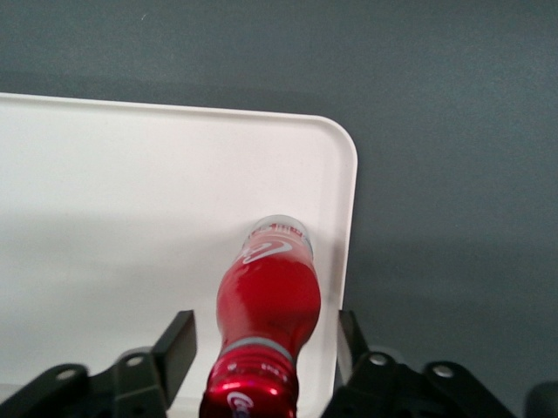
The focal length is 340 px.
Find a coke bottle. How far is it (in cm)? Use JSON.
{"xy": [266, 300], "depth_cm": 13.8}
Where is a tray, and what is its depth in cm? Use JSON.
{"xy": [131, 192], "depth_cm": 27.2}
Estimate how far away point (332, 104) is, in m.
0.263
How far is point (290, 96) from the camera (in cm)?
26.3
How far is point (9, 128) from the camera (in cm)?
26.5
